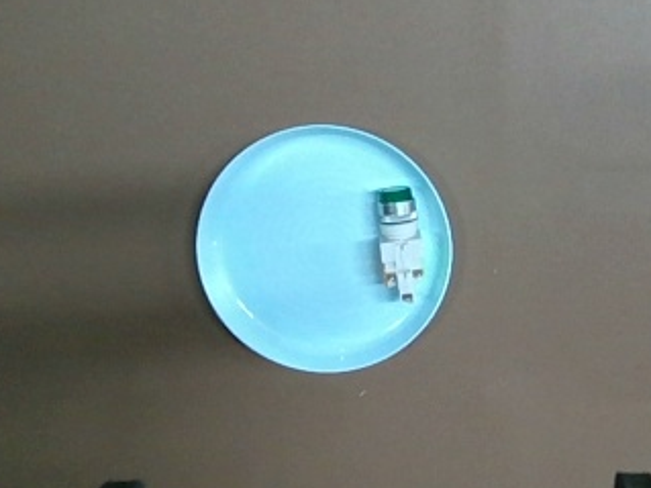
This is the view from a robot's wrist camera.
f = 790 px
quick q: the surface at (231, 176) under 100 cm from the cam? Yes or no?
Yes.

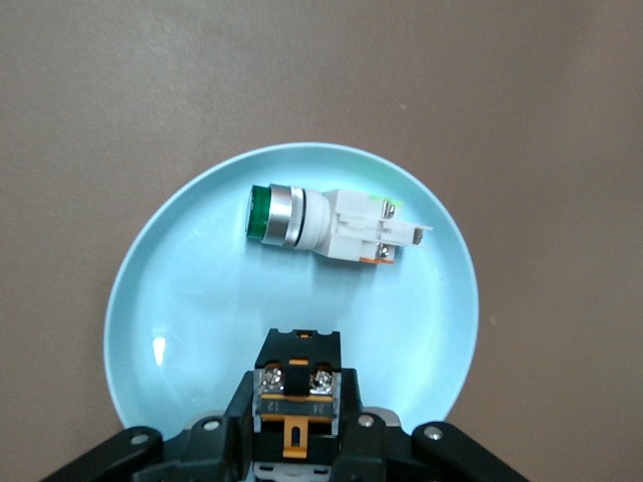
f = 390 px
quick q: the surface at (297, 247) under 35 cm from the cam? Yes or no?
Yes.

